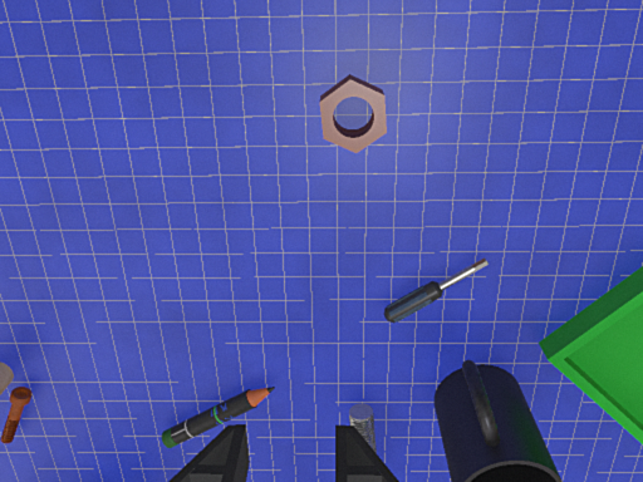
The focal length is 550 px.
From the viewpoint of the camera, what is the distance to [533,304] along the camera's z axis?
1.321 ft

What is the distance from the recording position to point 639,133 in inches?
13.63

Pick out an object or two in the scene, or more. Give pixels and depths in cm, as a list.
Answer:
- mug [491, 443]: 35.3 cm
- nut [366, 131]: 33.4 cm
- marker [214, 417]: 44.0 cm
- bolt [15, 412]: 44.6 cm
- screwdriver [426, 294]: 38.6 cm

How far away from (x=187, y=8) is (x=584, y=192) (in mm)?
278

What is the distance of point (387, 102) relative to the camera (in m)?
0.342

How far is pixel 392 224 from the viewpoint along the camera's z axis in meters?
0.378

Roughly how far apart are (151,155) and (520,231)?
25.6 centimetres

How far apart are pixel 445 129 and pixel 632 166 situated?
126 mm

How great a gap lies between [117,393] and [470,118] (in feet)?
1.142

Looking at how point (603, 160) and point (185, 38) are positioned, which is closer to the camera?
point (185, 38)

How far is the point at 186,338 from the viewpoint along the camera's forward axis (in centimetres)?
42.4

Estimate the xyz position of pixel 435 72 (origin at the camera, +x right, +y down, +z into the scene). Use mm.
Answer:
(69, -103, 333)

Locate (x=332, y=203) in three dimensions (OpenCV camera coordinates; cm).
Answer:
(0.7, -2.5, 37.3)

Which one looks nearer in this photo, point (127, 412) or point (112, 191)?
point (112, 191)

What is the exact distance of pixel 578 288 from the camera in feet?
1.298

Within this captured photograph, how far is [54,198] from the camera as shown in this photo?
376 millimetres

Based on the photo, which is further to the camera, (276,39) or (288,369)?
(288,369)

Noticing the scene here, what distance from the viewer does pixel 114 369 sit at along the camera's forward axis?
17.32 inches
